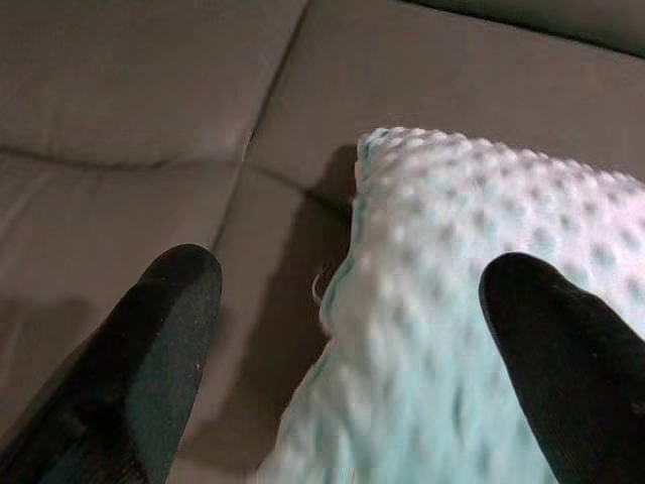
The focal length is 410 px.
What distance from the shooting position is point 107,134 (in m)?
0.341

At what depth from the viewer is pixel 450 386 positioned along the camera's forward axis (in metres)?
0.163

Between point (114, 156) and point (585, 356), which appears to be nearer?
point (585, 356)

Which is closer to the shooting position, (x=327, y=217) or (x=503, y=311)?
(x=503, y=311)

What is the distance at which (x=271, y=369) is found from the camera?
0.883 feet

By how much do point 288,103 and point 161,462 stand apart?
0.354m

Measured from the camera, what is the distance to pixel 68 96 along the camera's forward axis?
13.74 inches

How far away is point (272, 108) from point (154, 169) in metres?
0.119

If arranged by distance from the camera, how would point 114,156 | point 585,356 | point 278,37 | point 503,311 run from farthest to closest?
point 278,37 → point 114,156 → point 503,311 → point 585,356

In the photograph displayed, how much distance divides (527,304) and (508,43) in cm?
44.6

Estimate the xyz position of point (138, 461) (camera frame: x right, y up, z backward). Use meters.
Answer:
(-0.029, -0.034, -0.063)

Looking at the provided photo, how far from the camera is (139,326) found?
68 mm

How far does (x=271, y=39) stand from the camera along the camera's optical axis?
0.416 metres

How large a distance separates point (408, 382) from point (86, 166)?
0.312 m

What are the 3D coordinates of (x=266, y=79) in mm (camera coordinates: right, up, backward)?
(-58, 155, -391)

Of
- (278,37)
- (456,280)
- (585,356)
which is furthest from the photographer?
(278,37)

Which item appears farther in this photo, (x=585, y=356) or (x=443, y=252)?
(x=443, y=252)

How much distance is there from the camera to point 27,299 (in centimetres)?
26.5

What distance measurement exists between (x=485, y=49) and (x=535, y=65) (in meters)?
0.054

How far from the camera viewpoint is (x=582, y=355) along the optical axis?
0.225ft

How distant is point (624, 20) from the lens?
1.484ft

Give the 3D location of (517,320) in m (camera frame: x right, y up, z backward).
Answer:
(0.041, -0.017, -0.089)

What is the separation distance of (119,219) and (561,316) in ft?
0.996
